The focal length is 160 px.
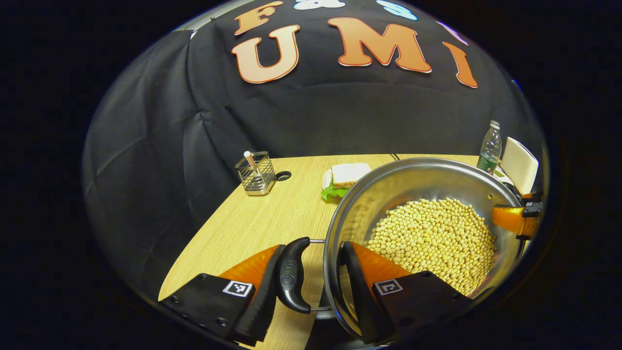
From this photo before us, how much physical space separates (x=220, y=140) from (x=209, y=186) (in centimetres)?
25.7

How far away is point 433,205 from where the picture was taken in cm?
18.0

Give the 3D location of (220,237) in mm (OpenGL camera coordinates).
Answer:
(-218, -171, -308)

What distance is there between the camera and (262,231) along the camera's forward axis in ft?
1.045

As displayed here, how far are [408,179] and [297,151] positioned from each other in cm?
54.3

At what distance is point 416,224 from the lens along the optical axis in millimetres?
165

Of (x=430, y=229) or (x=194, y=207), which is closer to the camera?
(x=430, y=229)

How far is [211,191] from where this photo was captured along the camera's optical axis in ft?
2.106

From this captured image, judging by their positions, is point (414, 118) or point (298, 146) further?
point (298, 146)

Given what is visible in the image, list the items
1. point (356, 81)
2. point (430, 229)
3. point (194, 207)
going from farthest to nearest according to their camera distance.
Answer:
point (194, 207)
point (356, 81)
point (430, 229)

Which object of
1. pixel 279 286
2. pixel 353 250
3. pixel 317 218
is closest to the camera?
pixel 279 286

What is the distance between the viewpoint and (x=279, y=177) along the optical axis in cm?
53.4

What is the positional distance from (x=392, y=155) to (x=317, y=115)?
34.9cm

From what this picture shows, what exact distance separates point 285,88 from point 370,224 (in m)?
0.570

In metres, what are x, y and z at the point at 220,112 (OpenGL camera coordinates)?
(-0.411, 0.336, -0.575)

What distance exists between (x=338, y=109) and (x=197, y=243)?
662 mm

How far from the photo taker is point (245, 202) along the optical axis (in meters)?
0.428

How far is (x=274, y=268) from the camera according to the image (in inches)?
3.58

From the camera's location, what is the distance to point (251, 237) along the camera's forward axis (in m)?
0.305

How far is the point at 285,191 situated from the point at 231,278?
38.4cm

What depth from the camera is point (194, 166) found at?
563 millimetres

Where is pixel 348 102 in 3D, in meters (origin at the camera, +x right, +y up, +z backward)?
(0.138, 0.302, -0.493)
